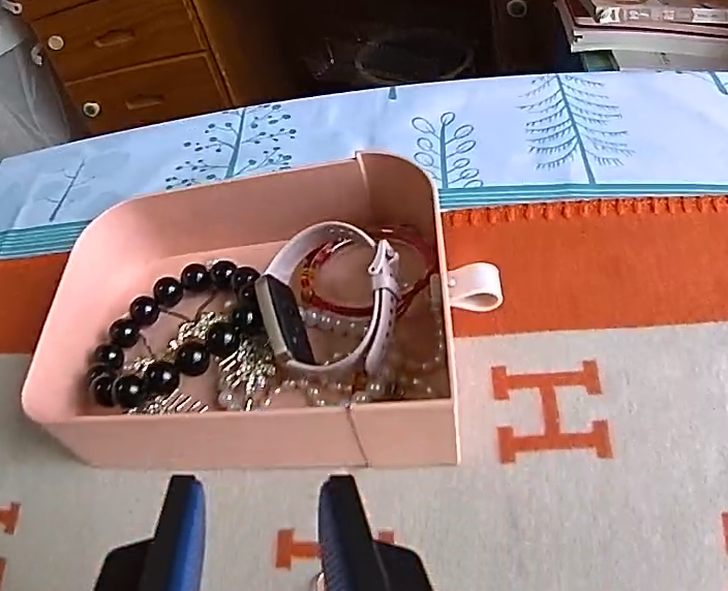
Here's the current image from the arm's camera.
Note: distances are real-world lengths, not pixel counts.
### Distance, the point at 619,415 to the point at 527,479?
Approx. 0.05 m

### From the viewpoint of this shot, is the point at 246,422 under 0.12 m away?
Nope

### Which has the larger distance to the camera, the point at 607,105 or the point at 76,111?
The point at 76,111

